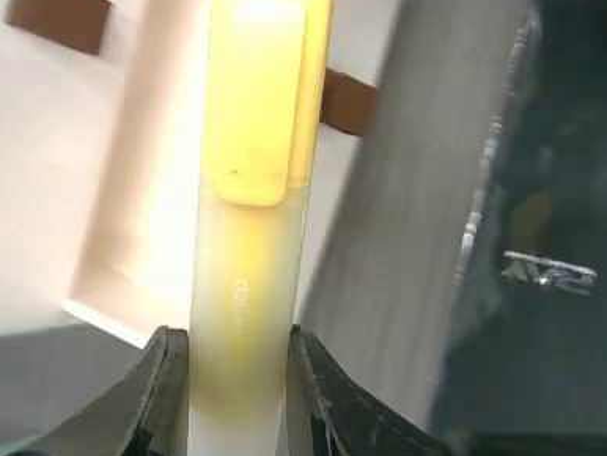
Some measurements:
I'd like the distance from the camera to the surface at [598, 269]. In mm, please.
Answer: About 319 millimeters.
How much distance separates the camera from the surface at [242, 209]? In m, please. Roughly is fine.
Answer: About 0.12 meters.
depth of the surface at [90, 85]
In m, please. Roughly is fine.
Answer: About 0.24 meters.
